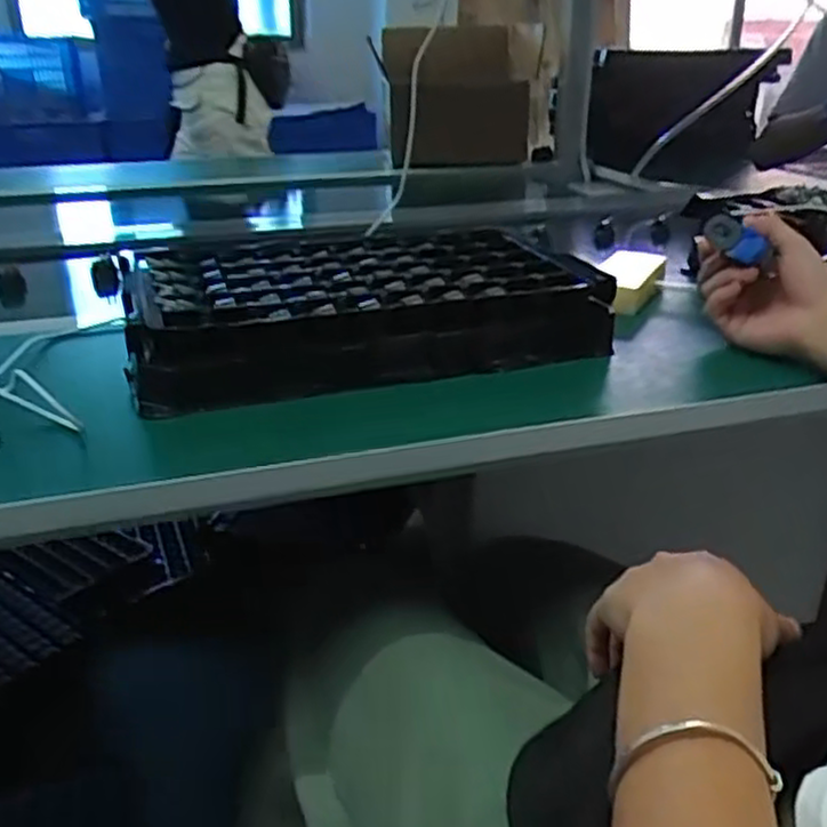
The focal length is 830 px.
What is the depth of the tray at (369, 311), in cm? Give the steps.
Endpoints: (123, 336), (615, 280)
Real size ≈ 41.2 cm
Apparent size = √((615 − 123)² + (336 − 280)²) = 495 px
Depth = focal length × real size ÷ apparent size = 830 × 41.2 ÷ 495 = 69.1 cm
